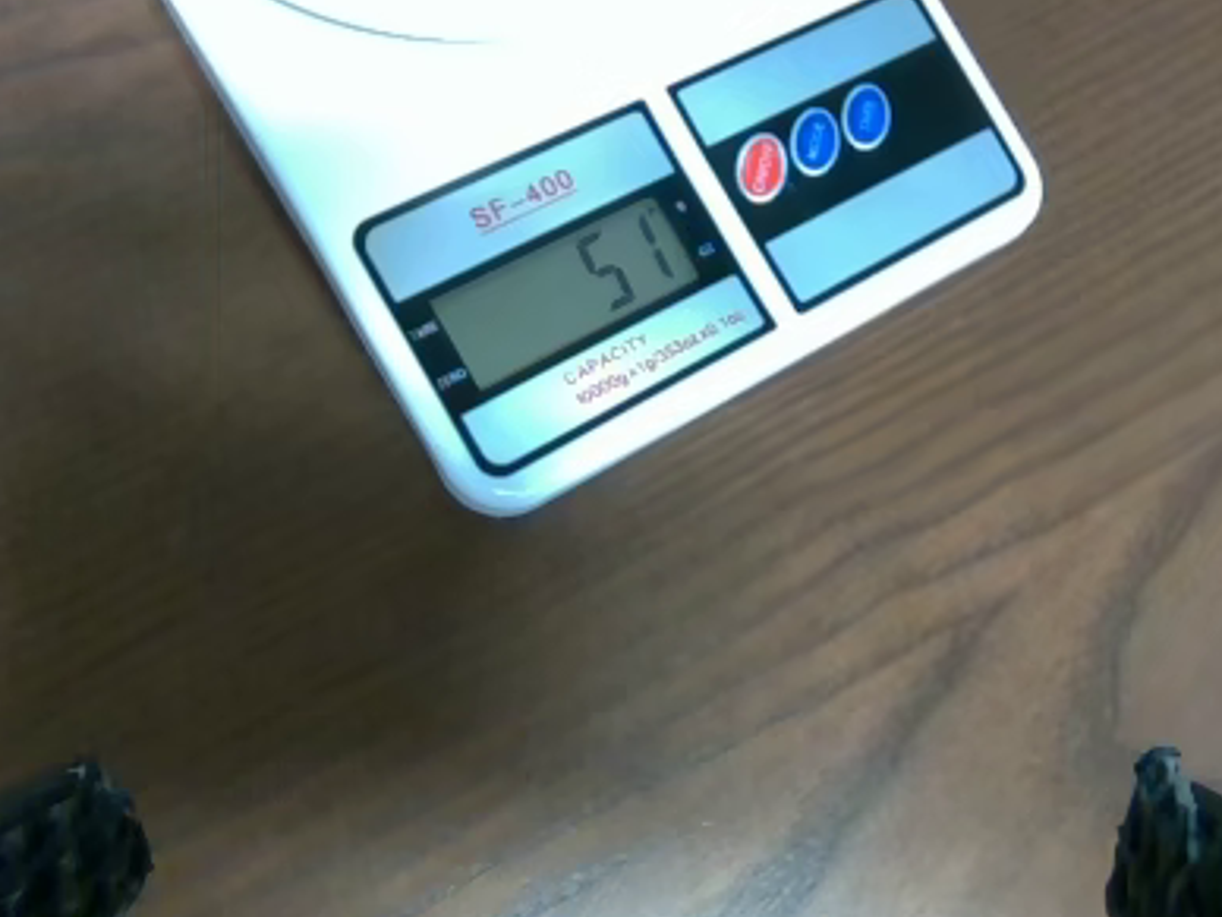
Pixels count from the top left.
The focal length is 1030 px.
[request] How wide do my fingers need to spread to hold the display at (615, 266)?
(A) 4.4 centimeters (B) 2.0 centimeters
[reply] (B)
[request] Measure the display at (615, 266) for me, longest side.
(A) 7.2 centimeters (B) 10.3 centimeters (C) 5.0 centimeters (D) 3.5 centimeters
[reply] (C)
[request] From the camera, how far is the display at (615, 266)?
(A) 20.4 centimeters (B) 109.5 centimeters (C) 62.6 centimeters (D) 35.7 centimeters
[reply] (A)
